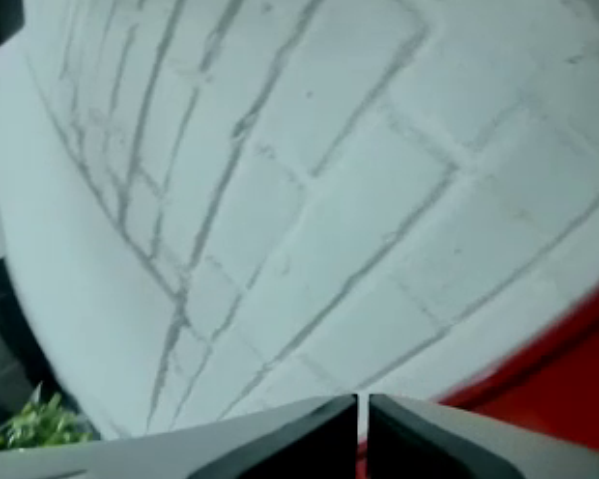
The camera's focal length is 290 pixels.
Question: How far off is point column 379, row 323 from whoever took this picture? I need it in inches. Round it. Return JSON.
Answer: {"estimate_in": 8}

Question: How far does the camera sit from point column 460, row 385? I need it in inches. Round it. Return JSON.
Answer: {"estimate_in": 7}

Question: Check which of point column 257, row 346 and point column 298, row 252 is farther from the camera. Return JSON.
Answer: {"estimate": "point column 257, row 346"}

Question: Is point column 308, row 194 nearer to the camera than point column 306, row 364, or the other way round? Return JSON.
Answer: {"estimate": "point column 308, row 194"}

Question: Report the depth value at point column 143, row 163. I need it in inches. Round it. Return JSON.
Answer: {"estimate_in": 11}

